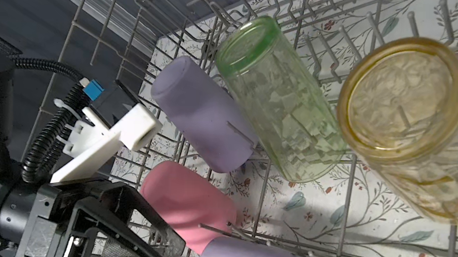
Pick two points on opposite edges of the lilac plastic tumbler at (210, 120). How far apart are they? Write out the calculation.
True size: about 13.8 cm
Edge pixels: (166, 66), (244, 161)
Apparent size = sqrt((244 - 166)^2 + (161 - 66)^2) = 123 px
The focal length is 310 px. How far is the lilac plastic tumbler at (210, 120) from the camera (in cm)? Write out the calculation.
Distance = focal length * true size / apparent size = 310 * 13.8 / 123 = 34.8 cm
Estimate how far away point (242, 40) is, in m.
0.25
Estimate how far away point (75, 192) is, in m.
0.24
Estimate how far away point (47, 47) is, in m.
0.72
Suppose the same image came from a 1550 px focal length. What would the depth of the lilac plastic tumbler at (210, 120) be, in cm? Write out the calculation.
Distance = focal length * true size / apparent size = 1550 * 13.8 / 123 = 173.9 cm
